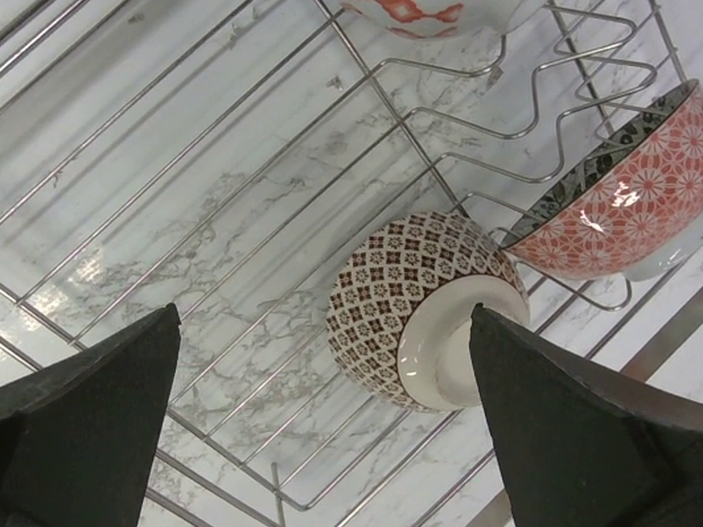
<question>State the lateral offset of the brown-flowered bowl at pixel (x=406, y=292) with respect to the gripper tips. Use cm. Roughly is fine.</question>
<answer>right: 4 centimetres</answer>
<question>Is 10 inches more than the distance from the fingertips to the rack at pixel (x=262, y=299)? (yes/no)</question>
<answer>yes</answer>
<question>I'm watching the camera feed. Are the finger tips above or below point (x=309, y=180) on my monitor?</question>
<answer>below</answer>
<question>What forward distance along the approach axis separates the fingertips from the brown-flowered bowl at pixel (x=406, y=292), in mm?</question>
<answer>63 millimetres</answer>
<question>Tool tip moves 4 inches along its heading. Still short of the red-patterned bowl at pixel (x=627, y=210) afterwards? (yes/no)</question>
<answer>no</answer>
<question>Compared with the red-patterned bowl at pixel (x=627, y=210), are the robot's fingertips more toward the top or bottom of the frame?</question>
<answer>bottom</answer>
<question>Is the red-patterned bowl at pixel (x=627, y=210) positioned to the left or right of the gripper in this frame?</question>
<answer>right</answer>
